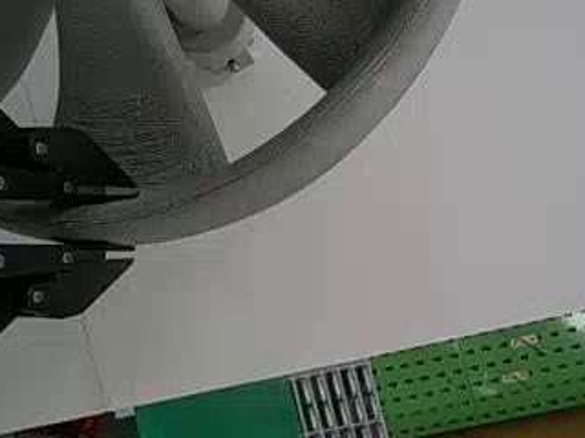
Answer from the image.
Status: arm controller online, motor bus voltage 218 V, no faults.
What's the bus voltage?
The motor bus voltage is 218 V.

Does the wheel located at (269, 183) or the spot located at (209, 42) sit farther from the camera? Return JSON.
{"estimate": "spot located at (209, 42)"}

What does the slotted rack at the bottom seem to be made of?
Shiny metal

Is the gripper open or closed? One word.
Open

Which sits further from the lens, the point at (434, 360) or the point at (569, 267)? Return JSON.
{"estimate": "point at (434, 360)"}

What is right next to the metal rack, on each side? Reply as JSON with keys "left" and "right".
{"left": "plain green surface", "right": "green panel with small dark holes"}

